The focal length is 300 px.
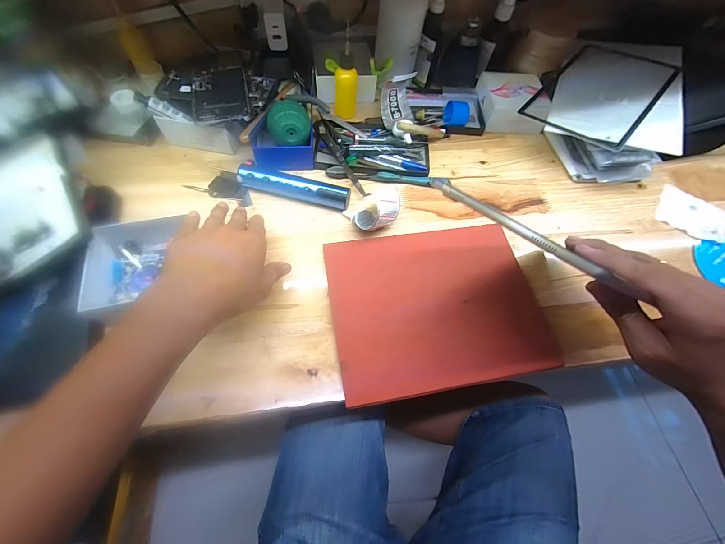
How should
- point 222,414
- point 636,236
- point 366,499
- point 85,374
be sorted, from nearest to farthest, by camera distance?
1. point 85,374
2. point 222,414
3. point 366,499
4. point 636,236

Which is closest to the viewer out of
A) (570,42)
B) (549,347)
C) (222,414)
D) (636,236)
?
(222,414)

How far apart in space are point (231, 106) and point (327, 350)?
0.34m

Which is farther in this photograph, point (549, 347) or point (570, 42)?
point (570, 42)

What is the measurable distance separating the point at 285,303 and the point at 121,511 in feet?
2.23

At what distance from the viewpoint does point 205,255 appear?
240 mm

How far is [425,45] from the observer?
0.49 meters

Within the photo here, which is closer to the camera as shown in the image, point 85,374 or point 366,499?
point 85,374

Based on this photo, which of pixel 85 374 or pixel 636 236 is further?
pixel 636 236

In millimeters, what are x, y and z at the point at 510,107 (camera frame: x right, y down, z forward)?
(230, -255, 473)

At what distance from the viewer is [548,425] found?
0.49 meters

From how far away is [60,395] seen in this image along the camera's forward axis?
0.19 meters

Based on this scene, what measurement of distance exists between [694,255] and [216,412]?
639mm

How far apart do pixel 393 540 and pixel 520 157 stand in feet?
1.97

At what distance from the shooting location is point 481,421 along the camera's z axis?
1.766 feet

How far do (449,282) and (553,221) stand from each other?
0.20 meters

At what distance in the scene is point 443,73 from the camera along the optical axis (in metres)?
0.54

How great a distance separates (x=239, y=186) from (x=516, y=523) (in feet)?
1.95

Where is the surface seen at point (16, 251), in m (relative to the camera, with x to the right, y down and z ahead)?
(-0.351, -0.020, 0.309)

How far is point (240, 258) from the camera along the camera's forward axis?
256 millimetres

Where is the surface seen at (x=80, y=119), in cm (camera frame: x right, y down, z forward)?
(-38.8, -21.0, 41.8)

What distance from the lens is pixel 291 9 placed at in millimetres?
449

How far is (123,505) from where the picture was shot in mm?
640
